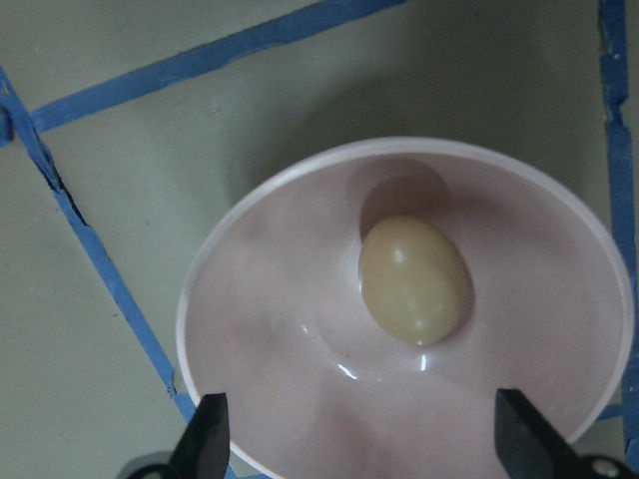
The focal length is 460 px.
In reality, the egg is 4.4 centimetres wide.
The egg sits 18.2 centimetres from the camera.
